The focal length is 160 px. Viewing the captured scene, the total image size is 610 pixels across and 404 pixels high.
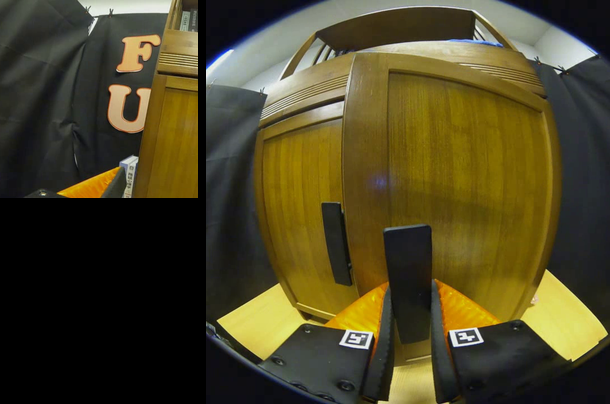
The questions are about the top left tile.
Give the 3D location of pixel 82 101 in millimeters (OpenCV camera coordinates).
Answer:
(-108, 18, 1028)

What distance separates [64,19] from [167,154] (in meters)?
1.05

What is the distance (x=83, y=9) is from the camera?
1.08 metres

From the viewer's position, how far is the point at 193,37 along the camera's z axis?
0.30 meters

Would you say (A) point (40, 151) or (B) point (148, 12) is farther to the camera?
(B) point (148, 12)

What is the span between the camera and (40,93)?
2.791 feet

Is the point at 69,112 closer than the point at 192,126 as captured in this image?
No

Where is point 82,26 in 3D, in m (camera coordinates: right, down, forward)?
(-0.179, -0.607, 1.126)

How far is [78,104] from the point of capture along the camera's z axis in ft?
3.39

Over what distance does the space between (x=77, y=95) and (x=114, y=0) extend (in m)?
1.40

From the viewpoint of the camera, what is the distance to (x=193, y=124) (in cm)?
27.6

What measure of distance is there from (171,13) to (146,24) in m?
0.63

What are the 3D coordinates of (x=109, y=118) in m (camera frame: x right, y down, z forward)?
(0.054, 0.128, 0.910)

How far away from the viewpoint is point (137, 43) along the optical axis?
0.89m

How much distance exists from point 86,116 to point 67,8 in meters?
0.83

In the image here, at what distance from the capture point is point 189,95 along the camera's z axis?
0.29 m

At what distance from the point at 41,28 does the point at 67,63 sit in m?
0.32

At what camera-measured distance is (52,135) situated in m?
0.91

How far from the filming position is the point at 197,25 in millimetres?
449

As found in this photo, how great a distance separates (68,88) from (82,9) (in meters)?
0.68

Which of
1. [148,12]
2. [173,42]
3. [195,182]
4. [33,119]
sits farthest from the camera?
[148,12]

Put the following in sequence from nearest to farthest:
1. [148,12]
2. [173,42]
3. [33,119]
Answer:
[173,42] → [33,119] → [148,12]

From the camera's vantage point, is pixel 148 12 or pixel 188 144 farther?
pixel 148 12
